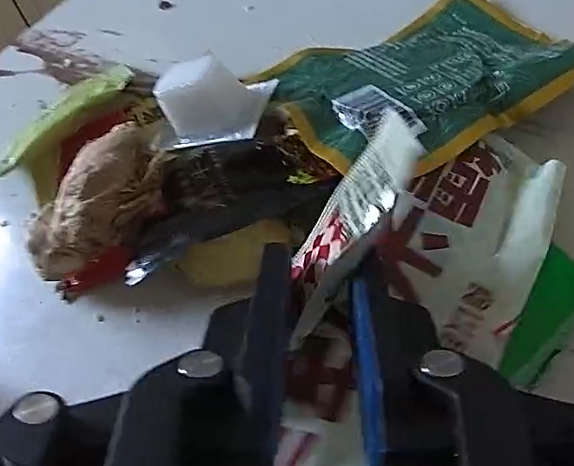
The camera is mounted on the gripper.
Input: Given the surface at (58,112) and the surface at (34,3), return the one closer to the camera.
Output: The surface at (58,112) is nearer the lens.
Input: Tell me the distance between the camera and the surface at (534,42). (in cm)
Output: Its depth is about 17.8 centimeters.
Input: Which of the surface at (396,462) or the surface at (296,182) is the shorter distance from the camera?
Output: The surface at (396,462) is in front.
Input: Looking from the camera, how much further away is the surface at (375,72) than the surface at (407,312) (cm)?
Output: 7.5 centimeters more distance.
